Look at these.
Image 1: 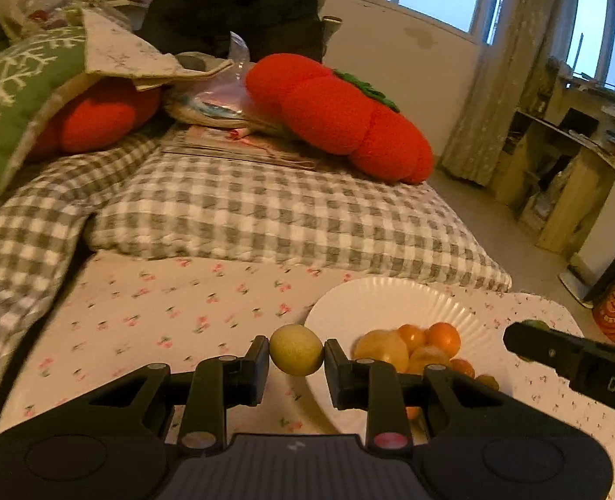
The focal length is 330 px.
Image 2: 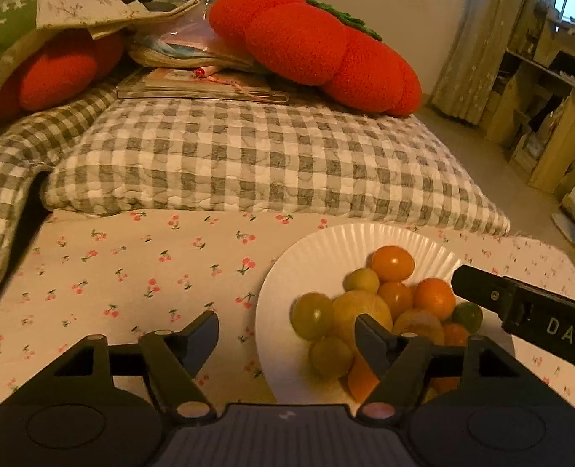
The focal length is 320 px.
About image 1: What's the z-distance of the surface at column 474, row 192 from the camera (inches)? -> That's 80.9 in.
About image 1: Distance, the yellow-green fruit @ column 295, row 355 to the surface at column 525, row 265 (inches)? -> Roughly 65.2 in.
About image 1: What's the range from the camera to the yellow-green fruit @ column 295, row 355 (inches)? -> 5.5 in from the camera.
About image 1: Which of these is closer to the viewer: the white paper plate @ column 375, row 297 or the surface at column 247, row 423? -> It's the surface at column 247, row 423.
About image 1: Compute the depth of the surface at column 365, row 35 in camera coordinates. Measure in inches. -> It's roughly 70.1 in from the lens.
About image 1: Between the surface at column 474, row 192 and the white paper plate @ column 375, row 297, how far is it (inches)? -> Roughly 82.9 in.
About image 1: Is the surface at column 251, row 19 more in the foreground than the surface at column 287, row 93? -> Nope
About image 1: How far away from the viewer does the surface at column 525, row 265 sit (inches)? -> Roughly 54.0 in from the viewpoint.
